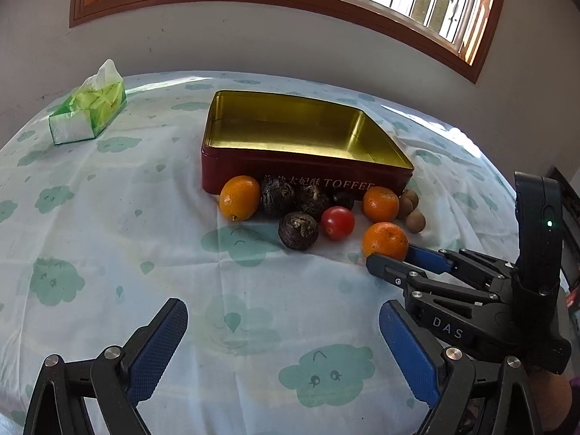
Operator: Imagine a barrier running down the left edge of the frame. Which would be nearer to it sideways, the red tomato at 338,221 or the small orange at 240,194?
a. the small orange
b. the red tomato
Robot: a.
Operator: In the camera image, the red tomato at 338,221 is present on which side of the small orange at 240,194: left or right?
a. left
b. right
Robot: b.
